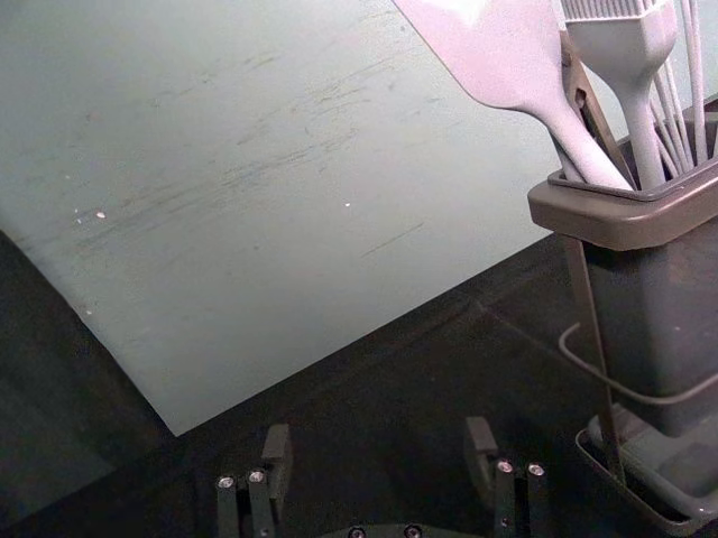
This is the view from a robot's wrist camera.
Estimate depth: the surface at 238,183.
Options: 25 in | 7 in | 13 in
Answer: 25 in
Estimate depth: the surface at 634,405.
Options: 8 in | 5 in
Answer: 8 in
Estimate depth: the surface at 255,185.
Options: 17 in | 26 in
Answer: 26 in
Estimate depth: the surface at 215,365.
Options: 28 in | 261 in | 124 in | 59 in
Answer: 28 in
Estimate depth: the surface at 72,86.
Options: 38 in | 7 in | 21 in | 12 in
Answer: 21 in
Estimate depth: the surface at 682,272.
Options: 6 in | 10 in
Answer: 6 in
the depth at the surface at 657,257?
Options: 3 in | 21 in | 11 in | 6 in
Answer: 6 in
